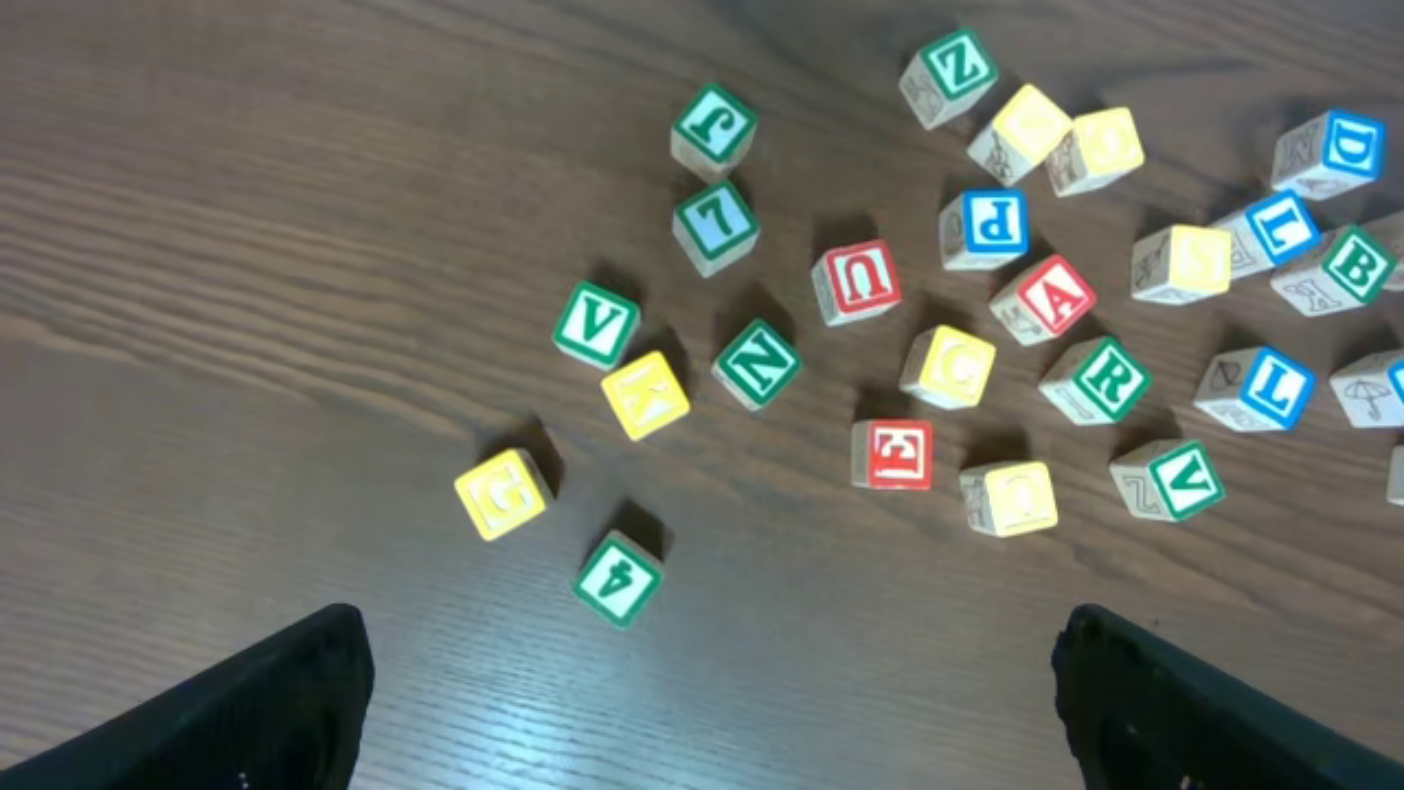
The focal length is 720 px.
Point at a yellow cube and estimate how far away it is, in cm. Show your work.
Location: (503, 492)
Endpoints: (468, 512), (540, 470)
Apparent span = sqrt((540 - 468)**2 + (512 - 470)**2) = 83 px
Physical span ~ 3.5 cm
Depth = focal length * physical span / apparent span = 720 * 3.5 / 83 = 30.4 cm
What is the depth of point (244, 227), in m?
0.340
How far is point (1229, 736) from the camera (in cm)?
6.3
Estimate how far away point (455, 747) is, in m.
0.326
